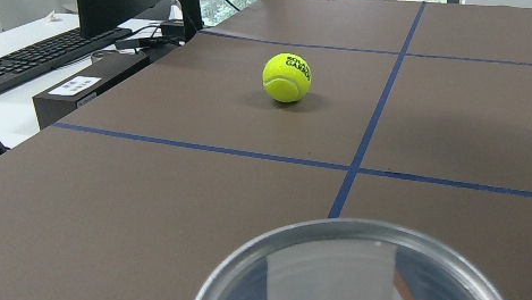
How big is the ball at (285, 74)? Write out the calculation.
Actual span ≈ 6.6 cm
Edge pixels: (282, 54), (290, 101)
Span in pixels = √((290 − 282)² + (101 − 54)²) = 48 px
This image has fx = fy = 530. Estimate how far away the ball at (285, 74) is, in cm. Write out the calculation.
Depth = focal length × actual span / span in pixels = 530 × 6.6 / 48 = 72.9 cm
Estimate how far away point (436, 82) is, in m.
0.81
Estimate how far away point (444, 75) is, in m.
0.83
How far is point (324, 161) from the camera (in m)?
0.60
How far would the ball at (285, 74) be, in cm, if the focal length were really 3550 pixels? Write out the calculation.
Depth = focal length × actual span / span in pixels = 3550 × 6.6 / 48 = 488.1 cm
